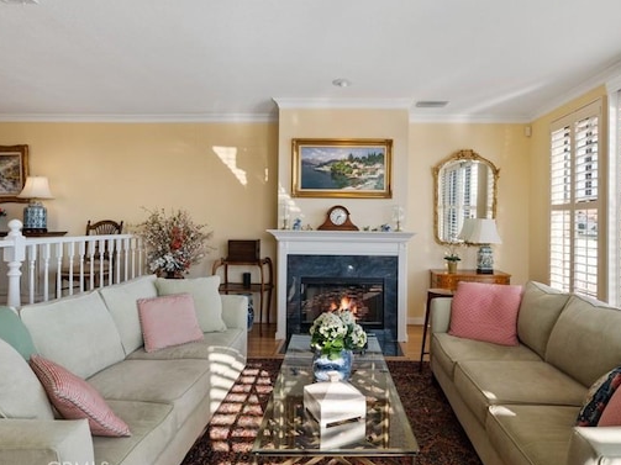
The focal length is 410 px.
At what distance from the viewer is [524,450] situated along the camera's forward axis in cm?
154

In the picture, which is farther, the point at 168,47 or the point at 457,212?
the point at 457,212

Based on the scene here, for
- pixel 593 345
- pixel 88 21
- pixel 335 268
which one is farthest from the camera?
pixel 335 268

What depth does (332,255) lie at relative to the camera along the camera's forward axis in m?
4.60

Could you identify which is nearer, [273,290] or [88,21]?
[88,21]

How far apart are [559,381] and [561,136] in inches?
124

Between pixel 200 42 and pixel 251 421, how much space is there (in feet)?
9.08

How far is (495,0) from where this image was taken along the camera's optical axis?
2460 mm

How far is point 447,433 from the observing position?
2511 mm

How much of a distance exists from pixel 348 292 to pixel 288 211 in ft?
3.81

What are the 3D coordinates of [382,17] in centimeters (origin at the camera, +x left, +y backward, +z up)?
(-48, -274, 144)

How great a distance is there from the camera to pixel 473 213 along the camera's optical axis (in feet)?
16.6

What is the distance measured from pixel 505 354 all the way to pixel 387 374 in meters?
0.87

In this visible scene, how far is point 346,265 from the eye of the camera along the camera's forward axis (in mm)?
4590

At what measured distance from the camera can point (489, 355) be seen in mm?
2627

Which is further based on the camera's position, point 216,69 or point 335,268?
point 335,268

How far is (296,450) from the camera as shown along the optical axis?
164 centimetres

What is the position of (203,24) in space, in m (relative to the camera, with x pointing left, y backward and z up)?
(0.74, -2.93, 1.44)

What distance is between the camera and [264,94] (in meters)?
4.50

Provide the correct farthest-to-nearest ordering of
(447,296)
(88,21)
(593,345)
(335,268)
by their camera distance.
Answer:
(335,268) → (447,296) → (88,21) → (593,345)

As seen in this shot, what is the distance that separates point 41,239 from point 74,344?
1.61 metres

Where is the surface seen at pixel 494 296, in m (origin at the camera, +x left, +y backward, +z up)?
(-1.39, -3.01, -0.48)

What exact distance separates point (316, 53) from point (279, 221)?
196 cm
